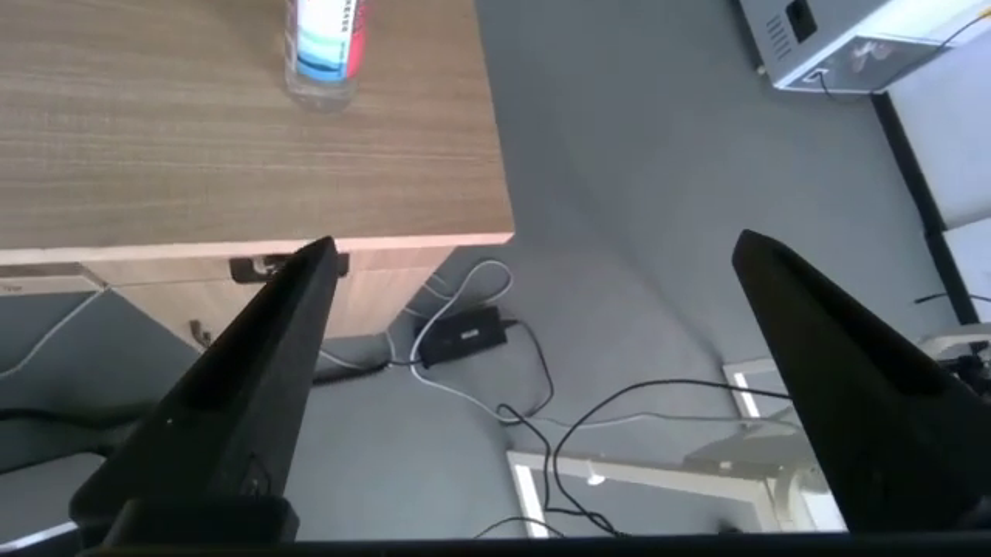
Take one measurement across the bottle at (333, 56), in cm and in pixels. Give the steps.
Physical span ≈ 5.5 cm
Edges: (287, 56), (361, 56)
Span in the image = 361 − 287 = 74 px
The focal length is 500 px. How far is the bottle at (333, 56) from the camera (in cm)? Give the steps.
Distance from the camera = focal length × physical span / span in the image = 500 × 5.5 / 74 = 37.2 cm
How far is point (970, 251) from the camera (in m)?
1.84
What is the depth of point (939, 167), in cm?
188.4
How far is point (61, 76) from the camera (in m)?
0.36
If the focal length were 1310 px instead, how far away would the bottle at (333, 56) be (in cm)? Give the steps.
Distance from the camera = focal length × physical span / span in the image = 1310 × 5.5 / 74 = 97.4 cm
